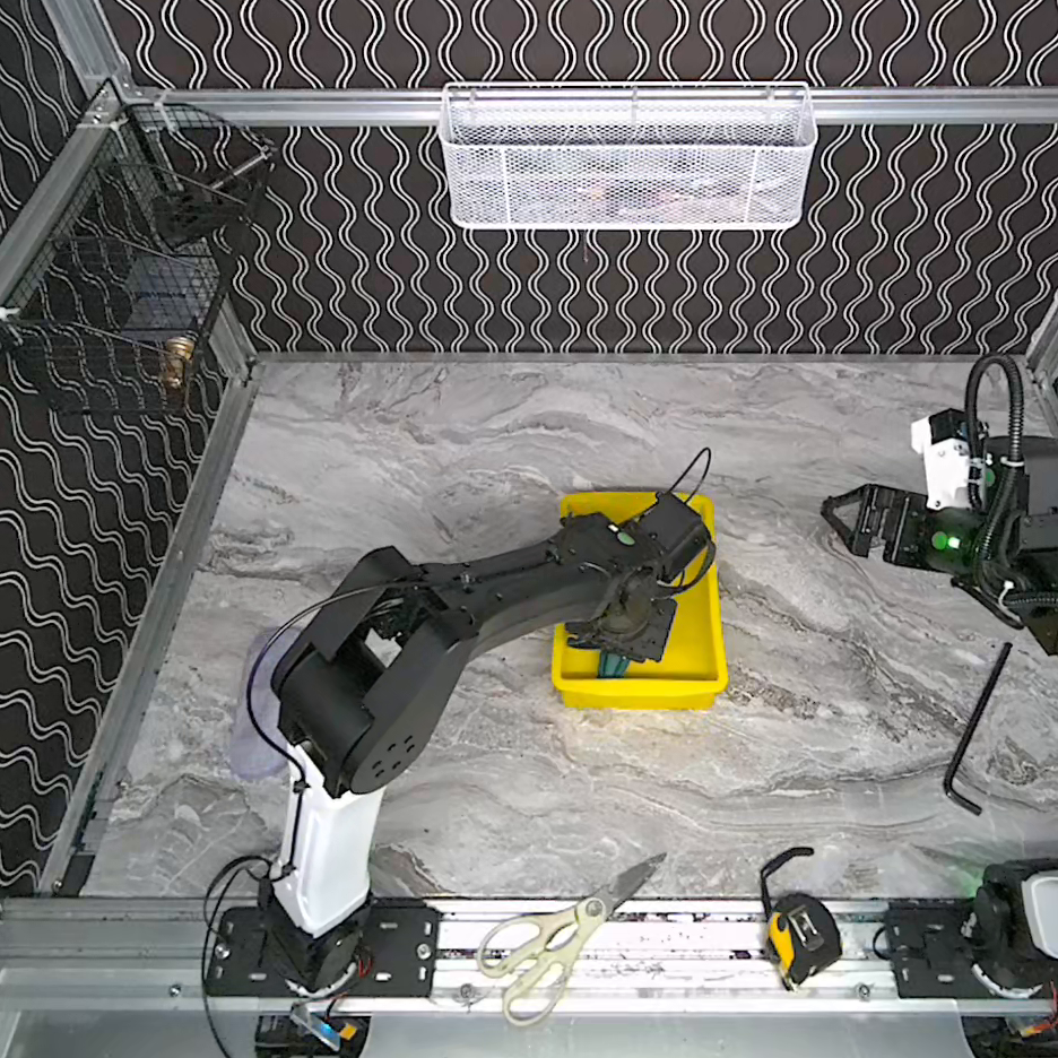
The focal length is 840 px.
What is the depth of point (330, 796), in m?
0.520
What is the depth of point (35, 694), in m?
0.821
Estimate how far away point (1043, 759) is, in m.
0.873
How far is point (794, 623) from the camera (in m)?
0.968
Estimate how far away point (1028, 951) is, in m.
0.660
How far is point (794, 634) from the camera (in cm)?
96.3
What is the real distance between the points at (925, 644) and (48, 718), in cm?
92.7
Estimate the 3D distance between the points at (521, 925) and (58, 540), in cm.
59.8
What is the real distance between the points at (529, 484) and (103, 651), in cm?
51.8
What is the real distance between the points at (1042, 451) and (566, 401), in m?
0.670
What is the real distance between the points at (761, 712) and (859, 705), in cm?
10.8
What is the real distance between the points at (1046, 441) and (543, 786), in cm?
57.1
